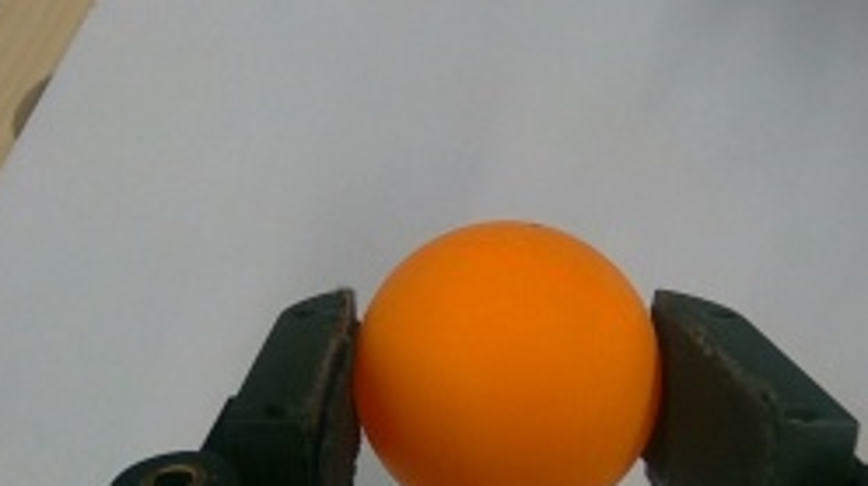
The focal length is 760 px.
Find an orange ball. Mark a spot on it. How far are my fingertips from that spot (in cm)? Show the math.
Where the fingertips would meet: pixel (502, 354), depth ≈ 11.4 cm
Orange ball: pixel (505, 347), depth ≈ 7.7 cm
Ahead = object depth − fingertip depth = 7.7 − 11.4 = -3.7 cm
Right of the fingertips ≈ -0.3 cm
Down from the fingertips ≈ -0.3 cm
Straight-line distance = √(ahead² + right² + down²) = √((-3.7)² + (-0.3)² + (-0.3)²) = 3.7 cm
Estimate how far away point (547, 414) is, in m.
0.08
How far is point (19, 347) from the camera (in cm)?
31.6
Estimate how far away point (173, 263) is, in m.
0.32
